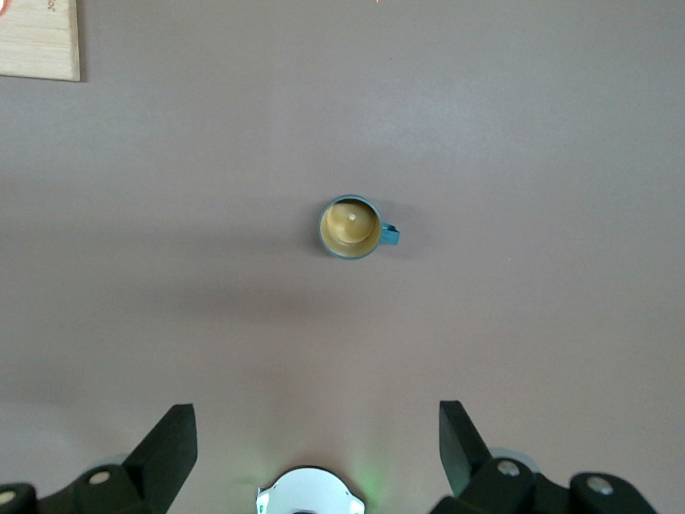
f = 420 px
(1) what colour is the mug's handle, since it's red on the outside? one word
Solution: blue
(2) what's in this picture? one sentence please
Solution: a blue mug with a yellowish inside sits on a plain grey surface, with two black gripper fingers and a white rounded device at the bottom edge and the corner of a light wooden piece at the top left.
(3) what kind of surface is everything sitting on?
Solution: a plain, smooth grey surface
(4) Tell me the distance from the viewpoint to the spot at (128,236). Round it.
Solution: 25 in
